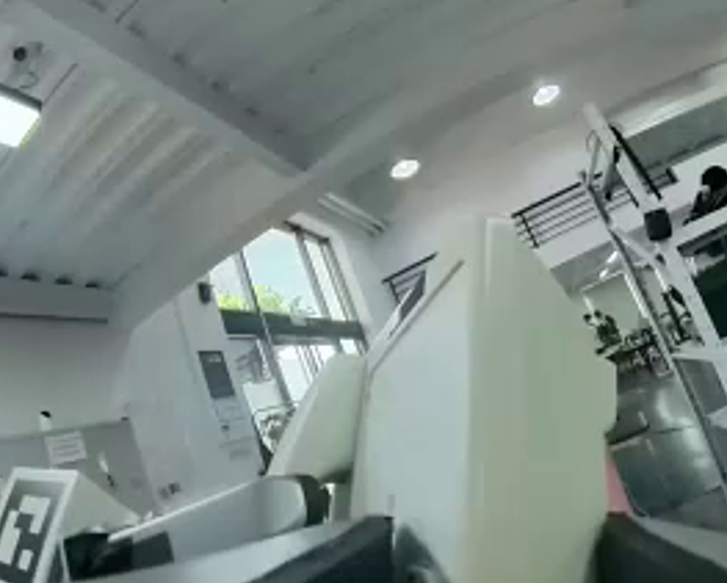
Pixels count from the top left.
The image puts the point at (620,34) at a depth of 1.79 m.
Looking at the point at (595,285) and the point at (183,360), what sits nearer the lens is the point at (183,360).
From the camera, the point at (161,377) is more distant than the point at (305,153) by 0.99 m.
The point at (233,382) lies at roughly 4.10 m from the camera.
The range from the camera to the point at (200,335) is 4.04 m.
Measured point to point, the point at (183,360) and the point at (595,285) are 6.17 m apart.
